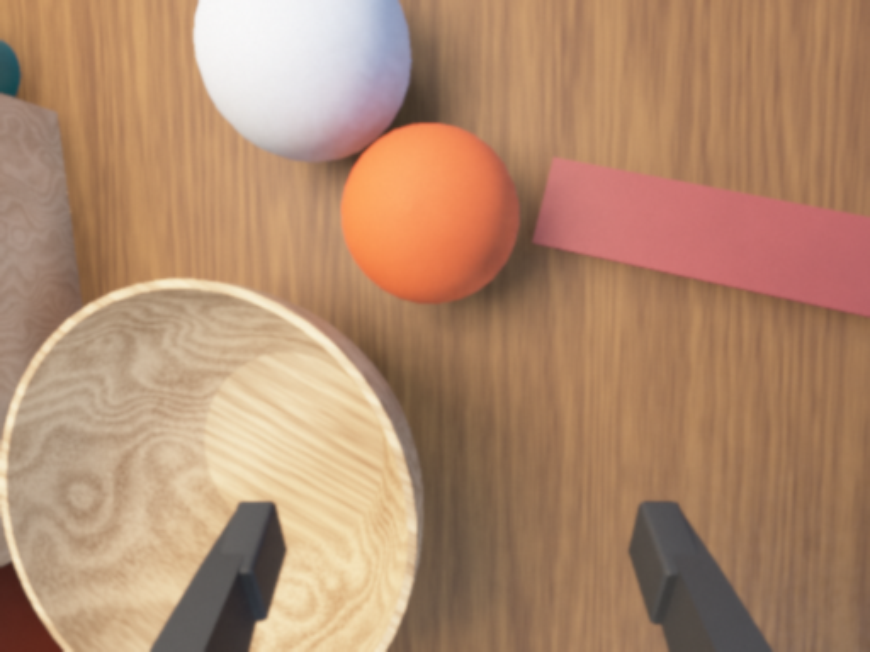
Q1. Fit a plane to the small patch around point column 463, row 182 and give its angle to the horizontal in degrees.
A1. 35

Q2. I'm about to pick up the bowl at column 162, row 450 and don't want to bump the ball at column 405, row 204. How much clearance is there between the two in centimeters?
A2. 1.9

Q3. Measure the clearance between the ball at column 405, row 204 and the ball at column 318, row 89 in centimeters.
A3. 0.4

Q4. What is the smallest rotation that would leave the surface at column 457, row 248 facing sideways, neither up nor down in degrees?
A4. 52

